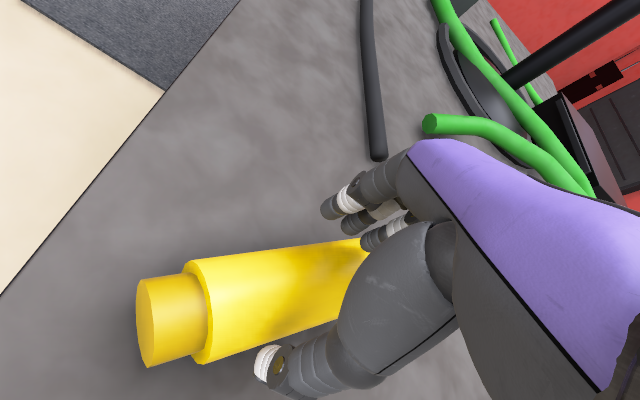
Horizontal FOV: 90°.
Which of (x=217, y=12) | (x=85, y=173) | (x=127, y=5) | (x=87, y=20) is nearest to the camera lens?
(x=85, y=173)

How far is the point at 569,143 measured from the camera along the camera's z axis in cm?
76.2

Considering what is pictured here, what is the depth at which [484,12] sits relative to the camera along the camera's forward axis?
42.24 inches

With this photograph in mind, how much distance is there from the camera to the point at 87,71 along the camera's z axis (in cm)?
100.3

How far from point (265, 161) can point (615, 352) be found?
0.244 m

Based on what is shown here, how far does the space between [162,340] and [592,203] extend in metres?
0.155

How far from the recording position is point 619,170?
2.072 m

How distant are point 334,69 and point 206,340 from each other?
33.0 centimetres

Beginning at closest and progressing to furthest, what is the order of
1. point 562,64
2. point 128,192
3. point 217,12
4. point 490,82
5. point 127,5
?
point 128,192
point 490,82
point 127,5
point 217,12
point 562,64

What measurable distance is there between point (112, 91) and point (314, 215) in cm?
105.9

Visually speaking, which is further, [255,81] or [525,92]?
[525,92]

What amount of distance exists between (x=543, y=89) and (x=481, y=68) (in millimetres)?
701

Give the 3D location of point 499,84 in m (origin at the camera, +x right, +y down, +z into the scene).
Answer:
(0.370, -0.238, 0.663)

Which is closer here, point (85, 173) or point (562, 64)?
point (85, 173)

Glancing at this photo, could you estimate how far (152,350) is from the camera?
0.455ft

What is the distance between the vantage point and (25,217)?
30.52 inches

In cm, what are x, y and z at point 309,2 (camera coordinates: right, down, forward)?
(-1.3, -25.3, 41.2)

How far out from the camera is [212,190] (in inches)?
8.96

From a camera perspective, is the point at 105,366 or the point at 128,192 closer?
the point at 105,366

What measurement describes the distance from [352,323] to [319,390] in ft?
0.120

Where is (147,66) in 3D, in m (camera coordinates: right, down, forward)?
(-0.598, -0.463, 1.115)

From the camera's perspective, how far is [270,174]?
264mm

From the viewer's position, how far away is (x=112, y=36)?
1.080 metres
